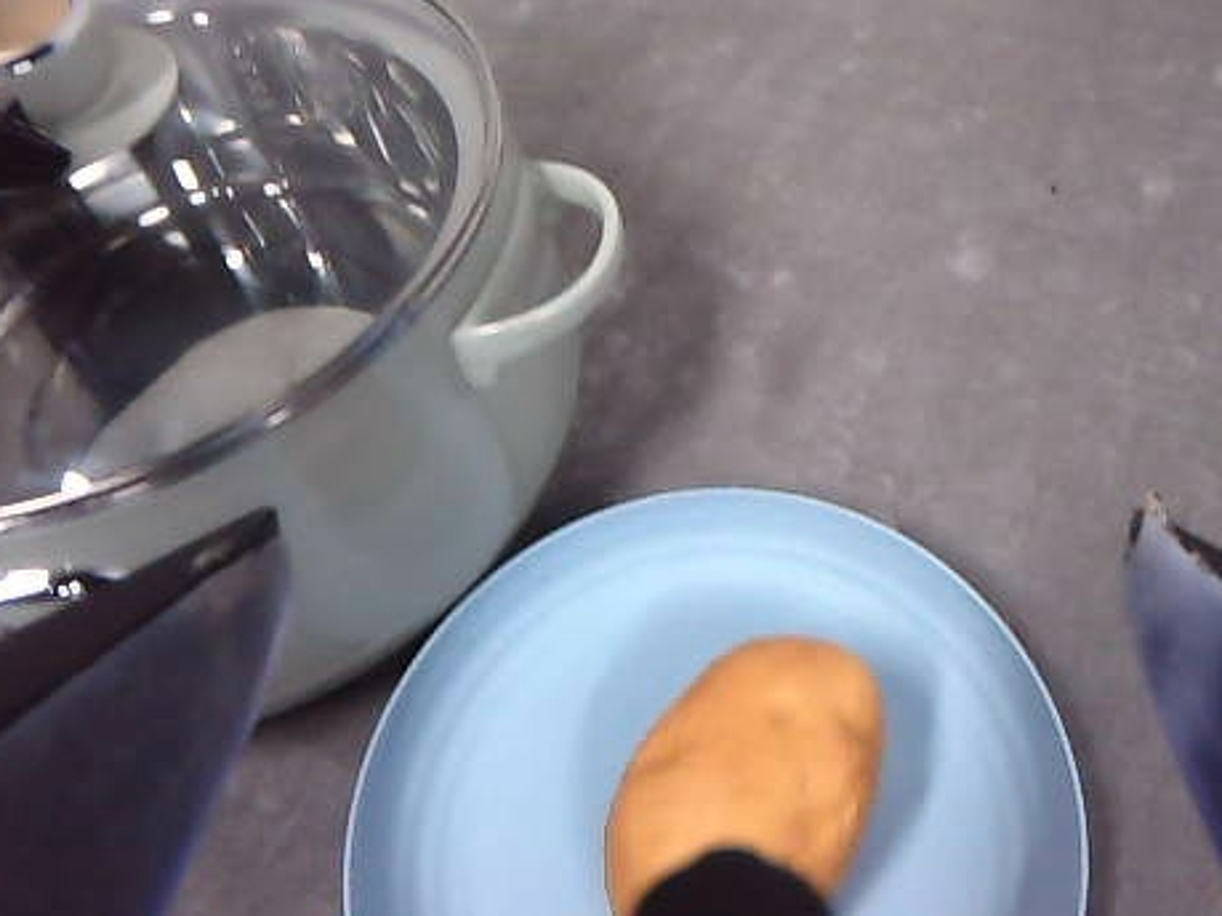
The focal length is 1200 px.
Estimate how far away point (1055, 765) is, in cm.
33.3
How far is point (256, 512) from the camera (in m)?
0.302
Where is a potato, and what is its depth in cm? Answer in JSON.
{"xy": [757, 765], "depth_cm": 30.0}
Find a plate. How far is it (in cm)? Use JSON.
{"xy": [515, 720], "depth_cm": 37.1}
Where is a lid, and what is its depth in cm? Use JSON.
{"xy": [278, 121], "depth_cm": 43.4}
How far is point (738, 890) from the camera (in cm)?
28.9
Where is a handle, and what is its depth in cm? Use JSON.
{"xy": [509, 339], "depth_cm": 32.6}
